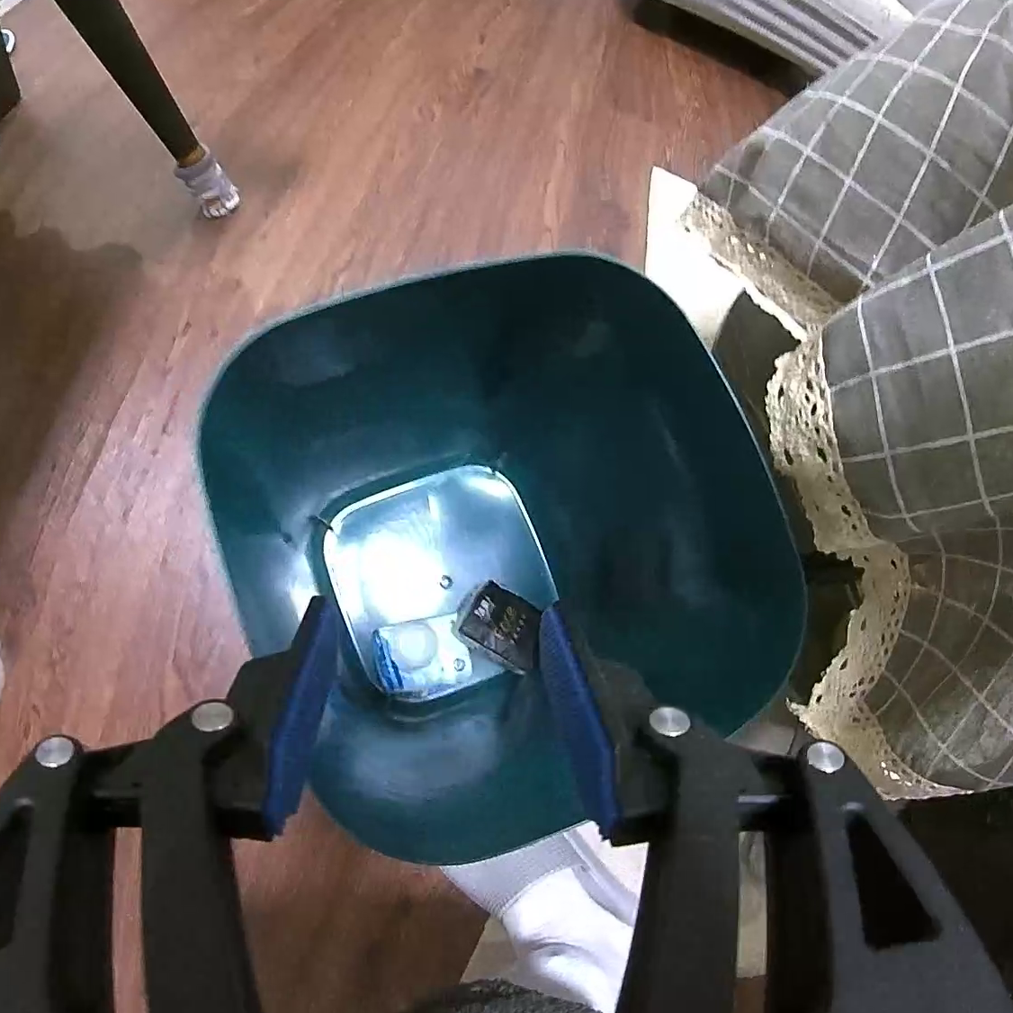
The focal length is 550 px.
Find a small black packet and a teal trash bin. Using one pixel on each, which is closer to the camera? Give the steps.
Small black packet: pixel (500, 626), depth: about 43.5 cm
Teal trash bin: pixel (622, 381), depth: about 29.5 cm
Depths: 29.5 < 43.5
Answer: teal trash bin
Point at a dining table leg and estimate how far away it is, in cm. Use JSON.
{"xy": [144, 86], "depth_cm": 35.3}
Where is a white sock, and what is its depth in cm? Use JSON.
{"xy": [551, 921], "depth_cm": 30.7}
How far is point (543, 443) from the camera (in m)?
0.42
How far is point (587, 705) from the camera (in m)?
0.09
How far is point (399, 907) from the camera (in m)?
0.39
